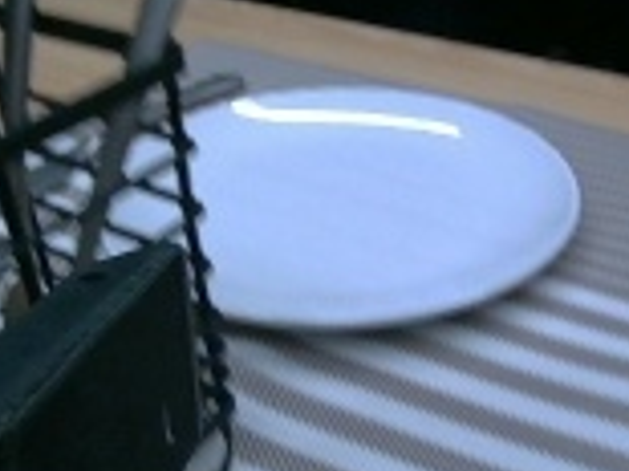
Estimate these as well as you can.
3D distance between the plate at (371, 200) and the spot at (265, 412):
0.13 m
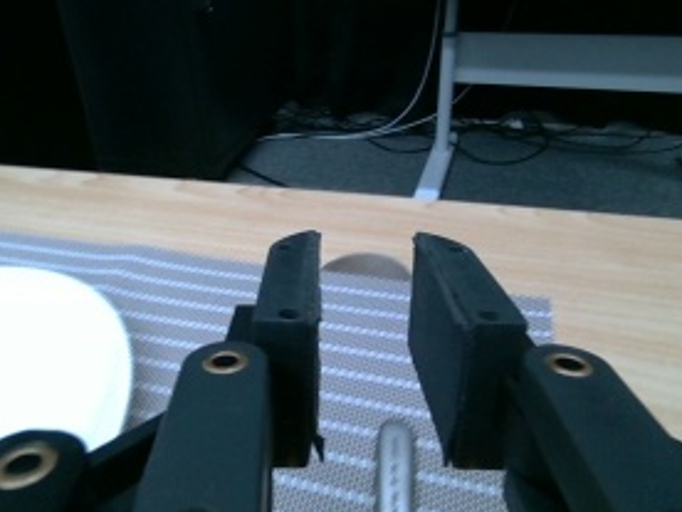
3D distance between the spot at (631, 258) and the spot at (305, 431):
0.25 m
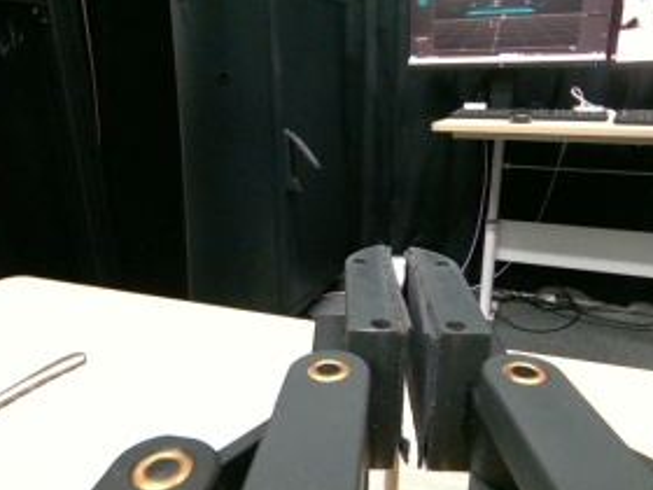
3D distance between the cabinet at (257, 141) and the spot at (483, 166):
0.85 m
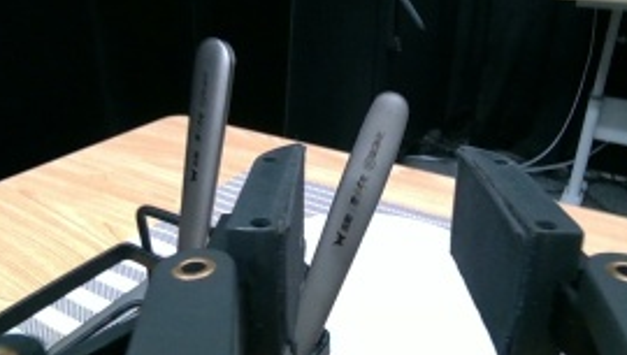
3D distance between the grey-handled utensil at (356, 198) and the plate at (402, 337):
0.21 m
